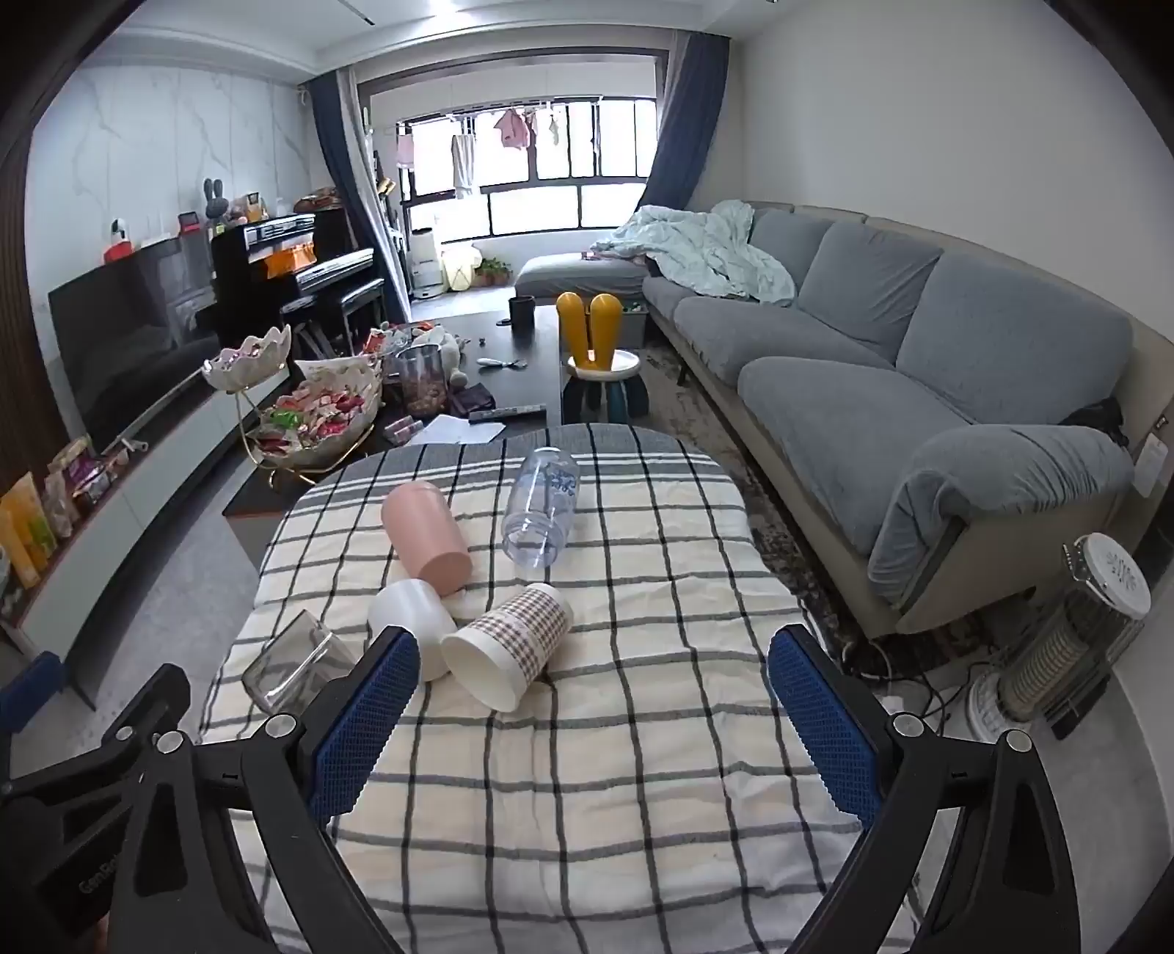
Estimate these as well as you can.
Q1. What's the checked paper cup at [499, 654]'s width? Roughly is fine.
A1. 0.06m

